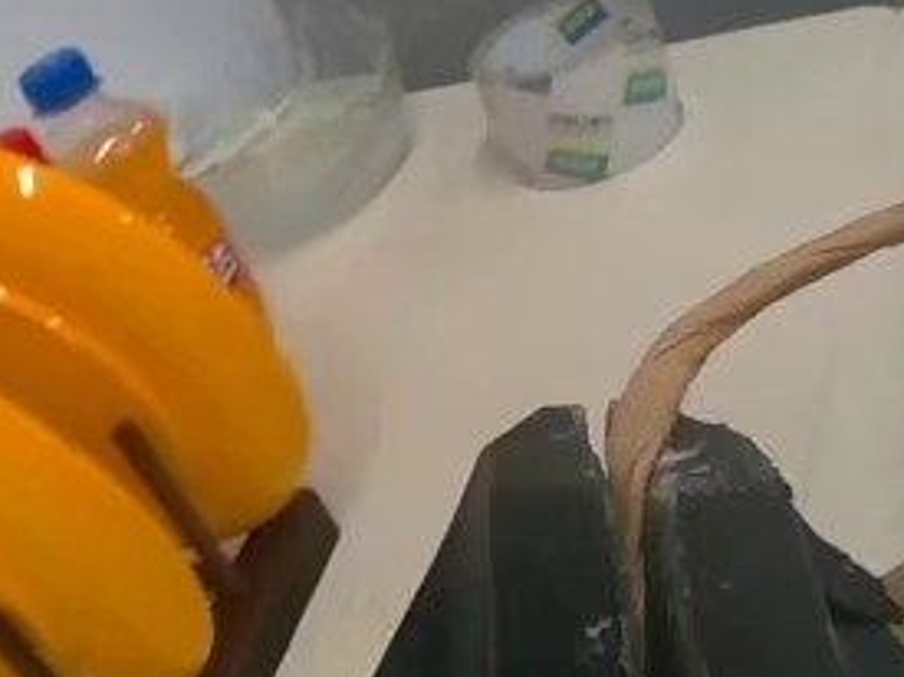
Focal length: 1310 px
Question: Can you see a tape roll?
Answer: yep

